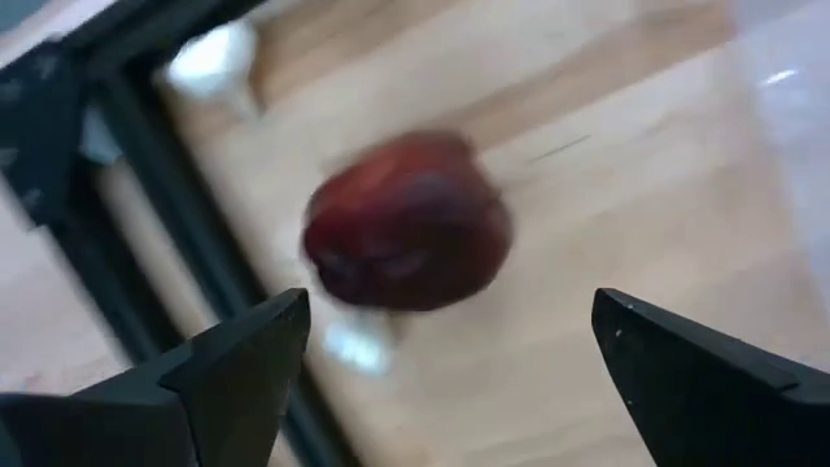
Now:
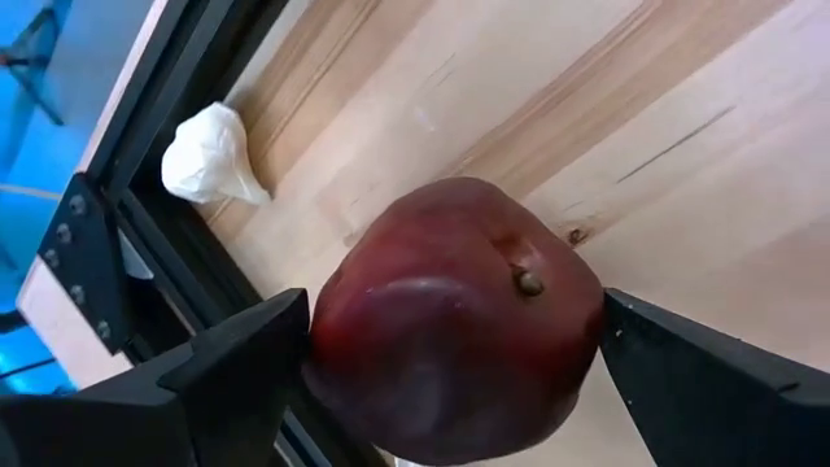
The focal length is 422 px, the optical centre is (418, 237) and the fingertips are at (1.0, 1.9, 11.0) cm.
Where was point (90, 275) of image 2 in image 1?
[31, 140]
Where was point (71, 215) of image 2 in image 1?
[30, 78]
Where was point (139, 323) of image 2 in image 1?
[76, 199]
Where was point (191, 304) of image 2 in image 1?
[155, 193]
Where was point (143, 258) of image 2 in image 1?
[112, 138]
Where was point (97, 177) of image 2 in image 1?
[80, 47]
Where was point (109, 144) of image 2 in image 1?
[106, 23]
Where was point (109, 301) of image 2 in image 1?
[50, 171]
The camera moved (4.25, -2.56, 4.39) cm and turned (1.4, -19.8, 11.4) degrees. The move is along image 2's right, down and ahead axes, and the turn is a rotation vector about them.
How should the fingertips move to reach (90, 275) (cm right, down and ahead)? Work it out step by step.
Match in image 1: (31, 140)
Lens distortion: small
Without the rotation = (31, 140) rotated by (-1.4, 19.8, -11.4) degrees = (234, 219)
Disparity in x = 234 − 90 = 144 px
Pixels from centre = 234 − 418 = -184 px
Depth = (focal length × move right − pixels from centre × move ahead) / disparity = (422 × 4.25 − (-184) × 4.39) / 144 = (1793.5 − (-807.76)) / 144 = 2601.26 / 144 = 18.1 cm
Right of the camera ≈ -14.3 cm
Down from the camera ≈ 1.7 cm
Offset = (right, down, depth) − fingertips = (-14.3, 1.7, 18.1) − (1.0, 1.9, 11.0) = (-15.3, -0.2, 7.1) cm
If I closed now, would that point be between the fingertips? no
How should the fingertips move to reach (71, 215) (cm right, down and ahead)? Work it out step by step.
Match in image 1: (30, 78)
Lens distortion: small
Without the rotation = (30, 78) rotated by (-1.4, 19.8, -11.4) degrees = (225, 171)
Disparity in x = 225 − 71 = 154 px
Pixels from centre = 225 − 418 = -193 px
Depth = (focal length × move right − pixels from centre × move ahead) / disparity = (422 × 4.25 − (-193) × 4.39) / 154 = (1793.5 − (-847.27)) / 154 = 2640.77 / 154 = 17.1 cm
Right of the camera ≈ -14.3 cm
Down from the camera ≈ -0.9 cm
Offset = (right, down, depth) − fingertips = (-14.3, -0.9, 17.1) − (1.0, 1.9, 11.0) = (-15.3, -2.8, 6.1) cm
If I closed now, would that point be between the fingertips? no
